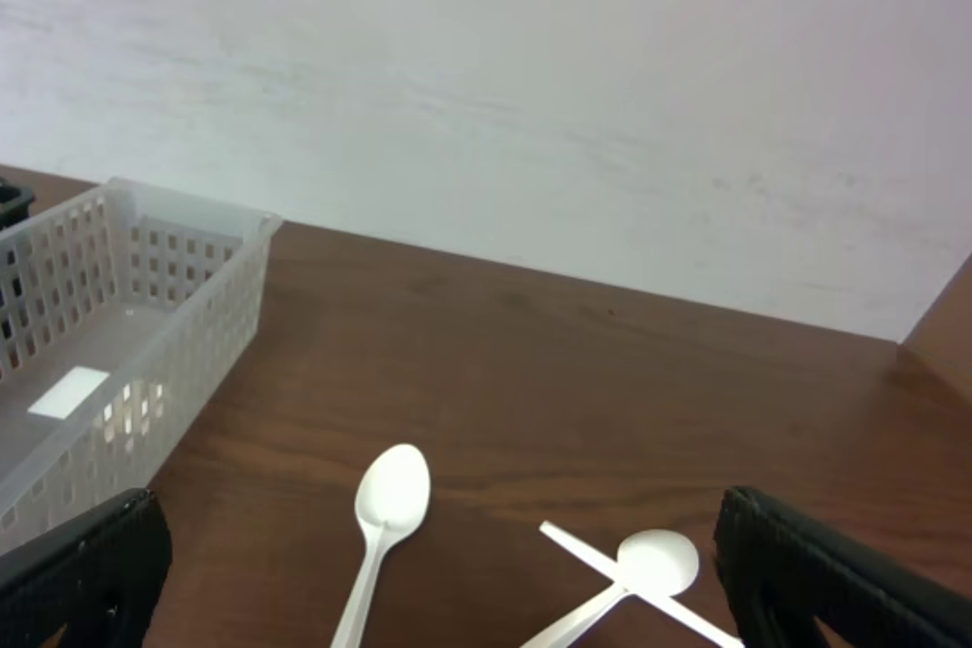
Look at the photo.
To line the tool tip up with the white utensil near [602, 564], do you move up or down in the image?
Down.
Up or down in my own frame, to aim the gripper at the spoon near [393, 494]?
Down.
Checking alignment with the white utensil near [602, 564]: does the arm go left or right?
Right.
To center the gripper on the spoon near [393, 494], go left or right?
Left.
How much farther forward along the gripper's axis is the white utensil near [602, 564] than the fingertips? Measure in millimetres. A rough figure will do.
Around 158 millimeters.
